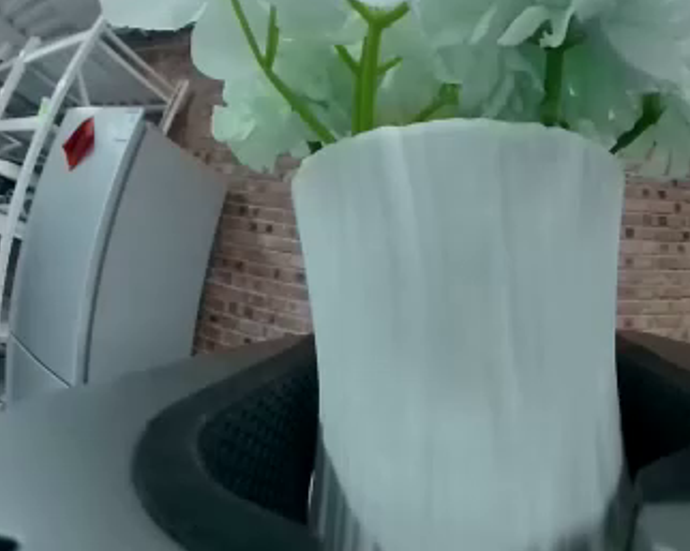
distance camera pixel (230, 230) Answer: roughly 1.50 metres
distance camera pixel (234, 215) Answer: roughly 1.50 metres
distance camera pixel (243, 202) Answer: roughly 1.50 metres
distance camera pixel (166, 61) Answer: roughly 1.86 metres
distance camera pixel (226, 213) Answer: roughly 1.52 metres
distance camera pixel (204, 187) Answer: roughly 1.31 metres
